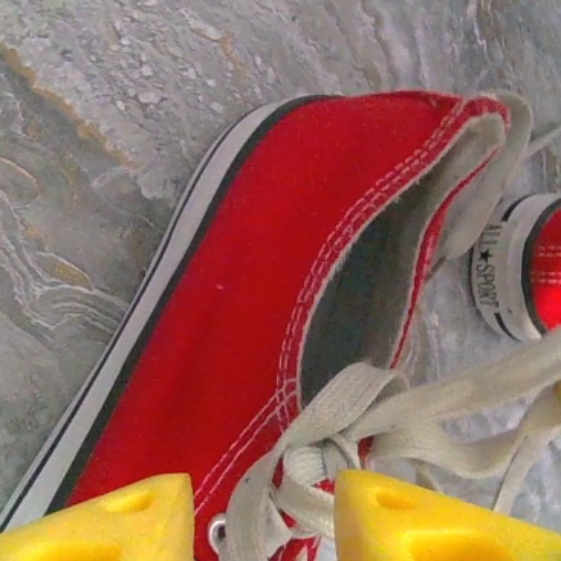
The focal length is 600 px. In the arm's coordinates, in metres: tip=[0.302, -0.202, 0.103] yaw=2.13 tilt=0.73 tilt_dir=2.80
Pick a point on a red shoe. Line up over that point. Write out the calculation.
Red shoe: at (320, 214)
Going straight down, the gripper lands at: (116, 422)
Gap right in the image ~ 0.042 m
Gap up in the image ~ 0.049 m
Image right, in the arm's axes = (cos(yaw), sin(yaw)) = (cos(2.13), sin(2.13)) = (-0.531, 0.848)
Image up, in the arm's axes = (-sin(yaw), cos(yaw)) = (-0.848, -0.531)
Move = gap right * image right + gap up * image up = 0.042 * (-0.531, 0.848) + 0.049 * (-0.848, -0.531) = (-0.064, 0.010) m
New position = tip + move = (0.302, -0.202) + (-0.064, 0.010) = (0.238, -0.192) m
Length of the move = sqrt((-0.064)**2 + 0.010**2) = 0.065 m
Already lined up (within 0.02 m)? 0.065 >= 0.02, so no
